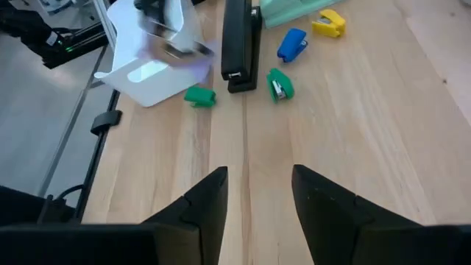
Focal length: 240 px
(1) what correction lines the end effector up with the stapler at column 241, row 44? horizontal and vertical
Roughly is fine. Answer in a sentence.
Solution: In the wrist camera view, aligning the jaws with the stapler at column 241, row 44 takes a move of 5 millimeters to the left and 56 millimeters up.
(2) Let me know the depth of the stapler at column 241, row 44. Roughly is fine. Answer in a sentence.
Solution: In camera coordinates, the stapler at column 241, row 44 has a depth of 281 millimeters.
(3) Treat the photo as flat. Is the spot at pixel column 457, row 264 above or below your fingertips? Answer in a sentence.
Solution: In the photo, the spot at pixel column 457, row 264 is below the fingertips.
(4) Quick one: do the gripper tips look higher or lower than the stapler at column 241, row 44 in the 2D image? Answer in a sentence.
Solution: In the 2D image, the gripper tips appear lower than the stapler at column 241, row 44.
